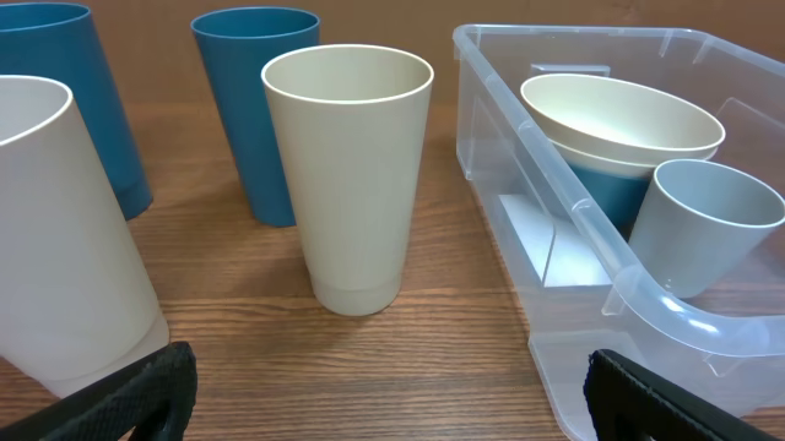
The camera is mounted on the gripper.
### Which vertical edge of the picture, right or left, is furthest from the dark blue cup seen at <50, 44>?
Right.

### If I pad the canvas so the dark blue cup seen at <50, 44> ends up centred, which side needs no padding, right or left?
Right.

